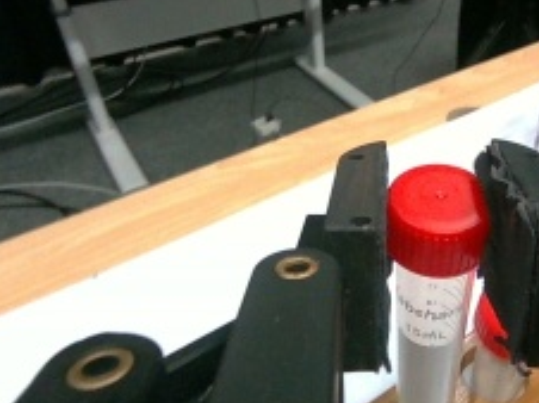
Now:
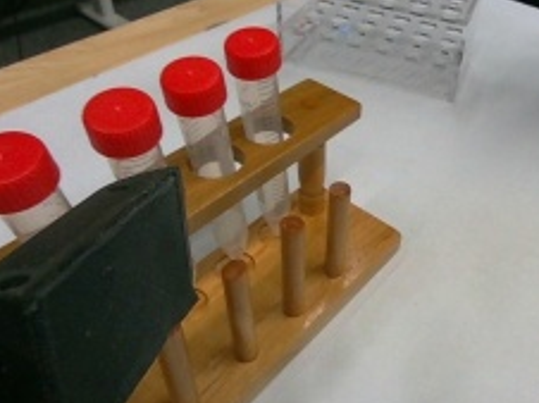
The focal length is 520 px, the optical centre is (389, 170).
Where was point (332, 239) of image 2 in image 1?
out of view
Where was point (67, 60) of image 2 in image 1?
[326, 138]
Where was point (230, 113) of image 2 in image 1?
hidden
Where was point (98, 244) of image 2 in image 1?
on the gripper
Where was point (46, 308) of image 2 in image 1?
on the gripper
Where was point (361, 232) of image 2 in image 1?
out of view
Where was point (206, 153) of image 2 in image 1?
out of view
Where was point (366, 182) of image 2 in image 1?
out of view
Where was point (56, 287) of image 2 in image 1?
on the gripper
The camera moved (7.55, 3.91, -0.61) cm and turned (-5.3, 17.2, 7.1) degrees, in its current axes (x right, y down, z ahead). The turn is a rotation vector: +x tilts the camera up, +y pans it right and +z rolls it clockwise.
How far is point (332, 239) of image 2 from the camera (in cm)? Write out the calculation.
Match in image 1: out of view, so can't triangulate
Depth by eye ≈ 24.2 cm
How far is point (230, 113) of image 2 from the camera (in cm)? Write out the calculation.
Match in image 1: hidden, so can't triangulate
Depth by eye ≈ 38.2 cm
